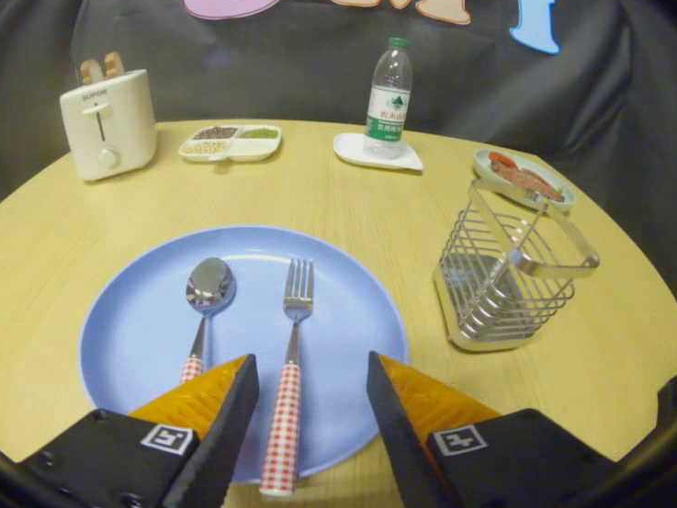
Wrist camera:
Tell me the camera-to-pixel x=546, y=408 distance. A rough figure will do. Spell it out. six inches
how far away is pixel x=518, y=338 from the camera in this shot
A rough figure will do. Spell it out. seven inches
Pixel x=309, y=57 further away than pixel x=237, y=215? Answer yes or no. yes
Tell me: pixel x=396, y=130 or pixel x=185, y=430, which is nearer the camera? pixel x=185, y=430
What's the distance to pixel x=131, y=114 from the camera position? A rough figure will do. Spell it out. eleven inches
